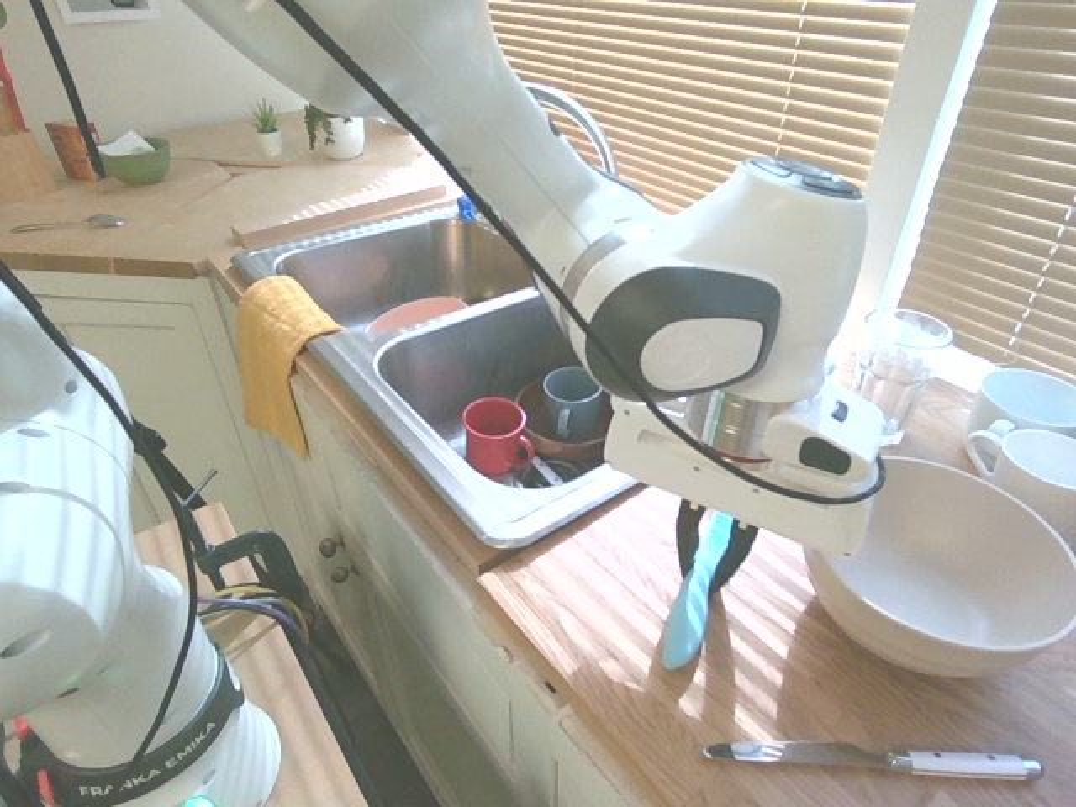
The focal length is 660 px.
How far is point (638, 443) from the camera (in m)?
0.508
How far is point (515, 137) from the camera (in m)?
0.381
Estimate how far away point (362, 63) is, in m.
0.243
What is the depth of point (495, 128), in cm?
37.3
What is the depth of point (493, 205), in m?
0.415
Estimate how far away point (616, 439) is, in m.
0.518
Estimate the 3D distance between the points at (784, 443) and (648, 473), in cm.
12.6
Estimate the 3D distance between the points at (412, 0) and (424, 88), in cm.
4.7
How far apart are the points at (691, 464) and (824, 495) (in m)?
0.093
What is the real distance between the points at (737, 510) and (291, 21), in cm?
40.9
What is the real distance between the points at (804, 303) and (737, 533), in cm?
21.3
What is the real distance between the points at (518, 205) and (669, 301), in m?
0.133
